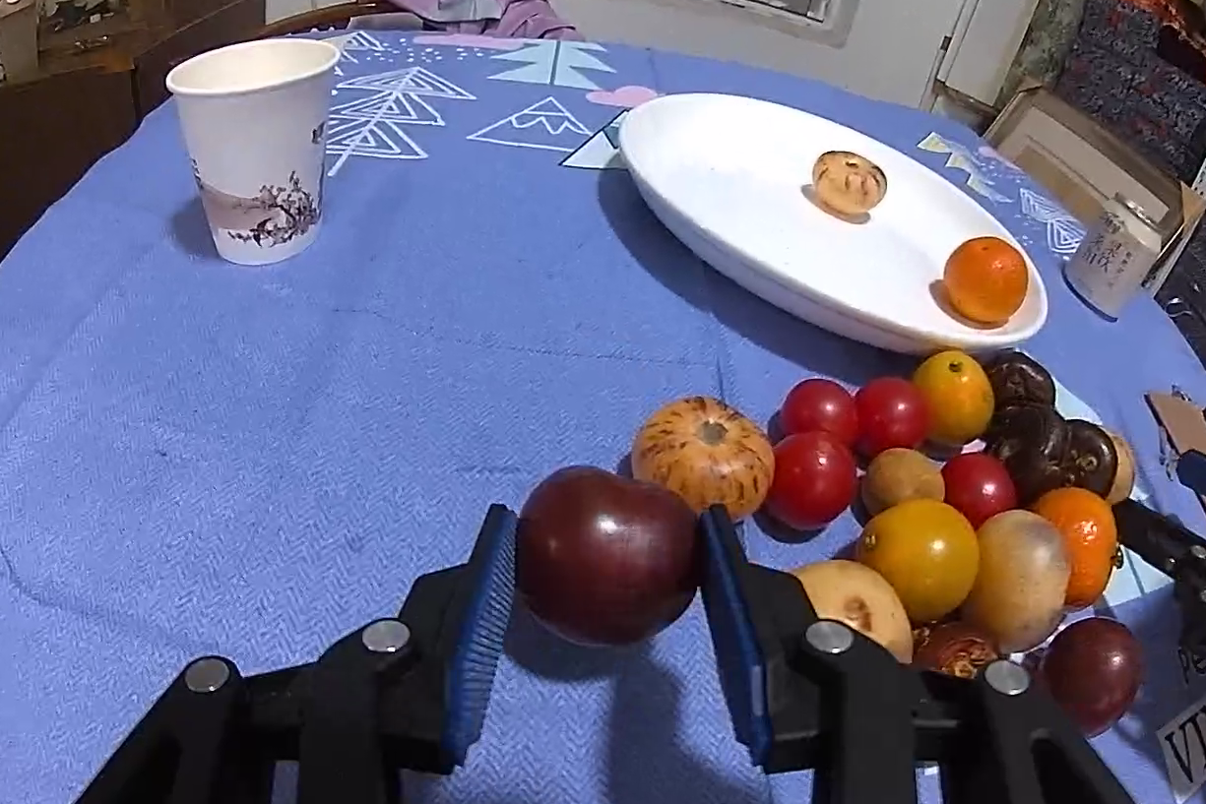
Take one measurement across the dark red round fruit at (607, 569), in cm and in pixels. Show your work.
Actual size ≈ 3.4 cm
Edge pixels: (607, 470), (607, 645)
Size in the image = 645 − 470 = 175 px
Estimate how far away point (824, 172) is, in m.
0.324
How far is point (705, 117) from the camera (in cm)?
35.9
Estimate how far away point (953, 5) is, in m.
1.138
